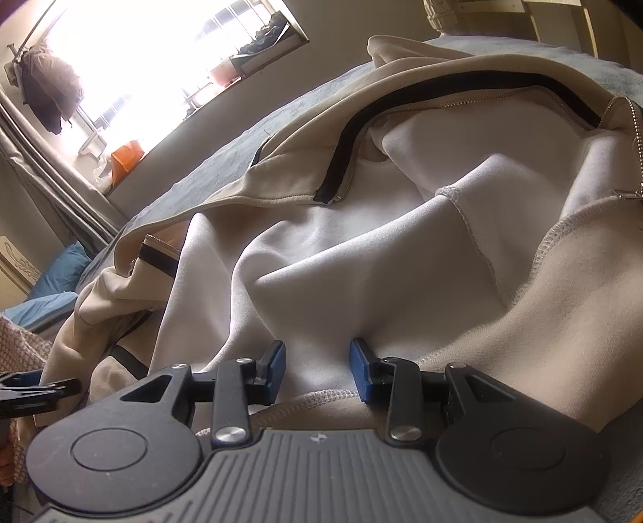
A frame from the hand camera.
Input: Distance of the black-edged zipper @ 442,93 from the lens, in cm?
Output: 16.9
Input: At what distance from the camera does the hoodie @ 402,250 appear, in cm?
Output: 11.7
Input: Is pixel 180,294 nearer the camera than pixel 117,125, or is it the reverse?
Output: pixel 180,294
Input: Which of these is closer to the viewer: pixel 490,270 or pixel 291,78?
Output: pixel 490,270
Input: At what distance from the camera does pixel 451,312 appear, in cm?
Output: 11.6
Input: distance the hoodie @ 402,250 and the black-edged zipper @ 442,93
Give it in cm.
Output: 14.0
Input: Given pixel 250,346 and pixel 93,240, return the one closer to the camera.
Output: pixel 250,346
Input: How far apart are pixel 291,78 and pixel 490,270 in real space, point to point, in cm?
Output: 136.0
